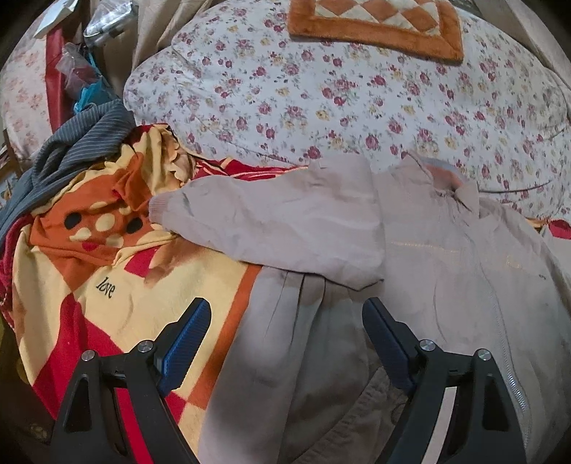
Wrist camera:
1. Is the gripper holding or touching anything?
It doesn't appear to be holding anything.
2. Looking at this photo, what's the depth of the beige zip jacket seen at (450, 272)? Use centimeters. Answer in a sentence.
The estimated depth of the beige zip jacket seen at (450, 272) from the camera is 18.4 cm.
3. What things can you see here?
I can see a grey-beige zip garment, a colourful patterned blanket, white floral fabric with an orange patterned patch, a dark grey folded cloth, a clear plastic item and two black gripper jaws.
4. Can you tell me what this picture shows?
A grey-beige zip garment is spread over a colourful blanket, with floral fabric behind it and two black gripper fingers in front.
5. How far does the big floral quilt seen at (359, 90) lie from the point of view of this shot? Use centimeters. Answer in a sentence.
From the lens, the big floral quilt seen at (359, 90) is about 36.0 cm away.
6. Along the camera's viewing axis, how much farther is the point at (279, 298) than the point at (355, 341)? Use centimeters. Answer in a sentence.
The depth of the point at (279, 298) minus the depth of the point at (355, 341) comes out to 2.8 cm.
